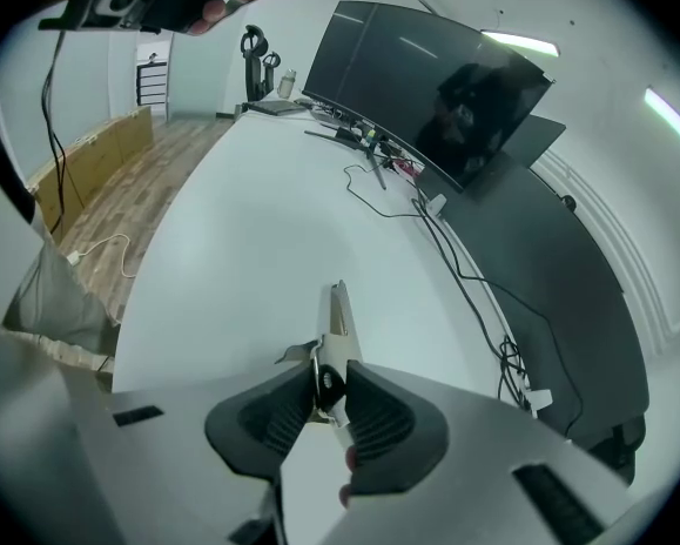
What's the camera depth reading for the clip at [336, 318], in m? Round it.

0.17

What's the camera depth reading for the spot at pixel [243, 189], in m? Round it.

0.22

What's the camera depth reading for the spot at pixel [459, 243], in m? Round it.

0.43

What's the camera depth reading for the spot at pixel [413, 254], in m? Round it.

0.30

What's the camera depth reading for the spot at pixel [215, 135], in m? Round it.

1.84

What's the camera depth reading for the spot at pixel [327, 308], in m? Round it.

0.17

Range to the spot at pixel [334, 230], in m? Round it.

0.25

